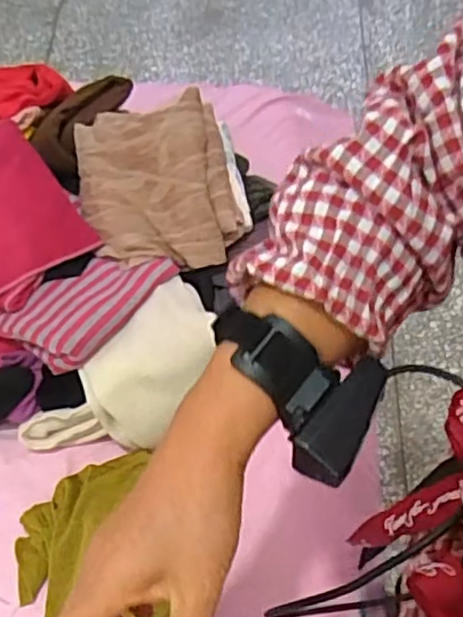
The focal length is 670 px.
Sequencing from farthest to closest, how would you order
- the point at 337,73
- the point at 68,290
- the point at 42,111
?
the point at 337,73 > the point at 42,111 > the point at 68,290

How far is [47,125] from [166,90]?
0.33 metres

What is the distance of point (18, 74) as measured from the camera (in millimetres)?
1025

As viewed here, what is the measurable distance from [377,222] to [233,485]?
154mm

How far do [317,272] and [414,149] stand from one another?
0.261 ft

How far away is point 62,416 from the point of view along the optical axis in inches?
31.45

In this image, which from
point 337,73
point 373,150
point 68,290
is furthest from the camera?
point 337,73

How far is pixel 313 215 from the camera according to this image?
361 millimetres

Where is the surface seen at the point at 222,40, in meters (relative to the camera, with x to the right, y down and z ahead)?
(-0.029, -0.790, 2.041)

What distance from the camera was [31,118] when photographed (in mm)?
957

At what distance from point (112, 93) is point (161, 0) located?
1309mm

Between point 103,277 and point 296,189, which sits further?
point 103,277

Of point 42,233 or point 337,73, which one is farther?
point 337,73

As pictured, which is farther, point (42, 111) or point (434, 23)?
point (434, 23)

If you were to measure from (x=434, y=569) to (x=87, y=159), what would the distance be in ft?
2.37

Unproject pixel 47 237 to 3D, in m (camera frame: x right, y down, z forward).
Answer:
(-0.227, -0.088, 0.822)

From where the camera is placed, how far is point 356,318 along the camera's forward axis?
346 mm

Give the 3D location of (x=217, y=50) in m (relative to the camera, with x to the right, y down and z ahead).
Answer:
(-0.042, -0.753, 2.021)

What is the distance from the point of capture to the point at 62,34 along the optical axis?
205.0 centimetres

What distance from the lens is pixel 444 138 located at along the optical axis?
34.0cm

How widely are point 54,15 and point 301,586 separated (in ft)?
6.23

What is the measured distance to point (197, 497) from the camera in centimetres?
32.6

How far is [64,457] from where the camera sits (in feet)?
2.62
